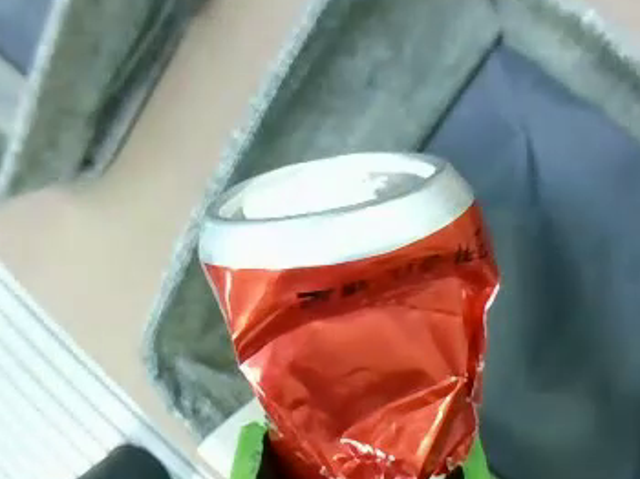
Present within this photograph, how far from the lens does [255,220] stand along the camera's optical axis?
0.119m

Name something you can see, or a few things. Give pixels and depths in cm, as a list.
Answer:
- red can (362,340): 11.6 cm

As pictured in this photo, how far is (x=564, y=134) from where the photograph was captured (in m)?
0.272

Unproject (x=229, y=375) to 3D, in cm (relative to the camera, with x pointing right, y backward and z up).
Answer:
(-4.2, -30.3, -6.3)

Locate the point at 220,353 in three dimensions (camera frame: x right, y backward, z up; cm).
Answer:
(-4.8, -31.2, -5.4)

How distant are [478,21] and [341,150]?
0.080 m

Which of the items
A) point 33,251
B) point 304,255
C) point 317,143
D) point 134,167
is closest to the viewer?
point 304,255

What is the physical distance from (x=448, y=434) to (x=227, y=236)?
54mm

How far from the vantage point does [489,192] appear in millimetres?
289

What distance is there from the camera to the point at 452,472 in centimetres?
11.9

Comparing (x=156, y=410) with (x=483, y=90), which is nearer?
(x=483, y=90)

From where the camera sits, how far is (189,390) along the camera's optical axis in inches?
11.20

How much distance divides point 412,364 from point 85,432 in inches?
22.41

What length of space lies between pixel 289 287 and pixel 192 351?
0.198m

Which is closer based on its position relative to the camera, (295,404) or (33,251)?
(295,404)

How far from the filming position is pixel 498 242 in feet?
0.956

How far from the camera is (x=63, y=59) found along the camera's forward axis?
10.28 inches

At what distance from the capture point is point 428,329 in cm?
11.6
